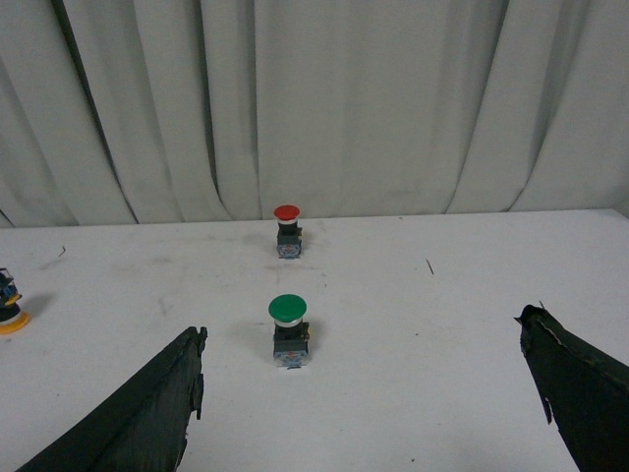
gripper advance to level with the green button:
23.0 centimeters
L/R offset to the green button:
3.6 centimeters left
